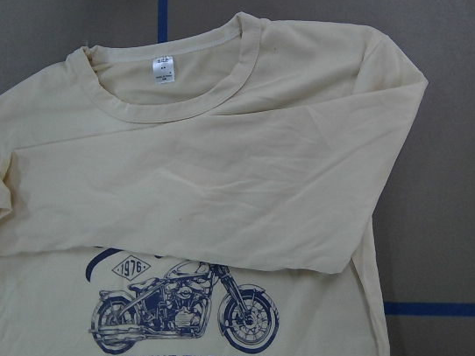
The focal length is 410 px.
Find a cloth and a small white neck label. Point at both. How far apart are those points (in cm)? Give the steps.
Cloth: at (245, 167), depth ≈ 36.1 cm
Small white neck label: at (163, 65), depth ≈ 39.5 cm
Offset across the image ≈ 12.8 cm
Depth offset = 39.5 − 36.1 = 3.4 cm
Distance = √(offset across the image² + depth offset²) = √(12.8² + 3.4²) = 13.2 cm
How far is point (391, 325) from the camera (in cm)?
31.9
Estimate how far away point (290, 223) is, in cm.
33.9
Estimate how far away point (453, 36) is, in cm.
34.2
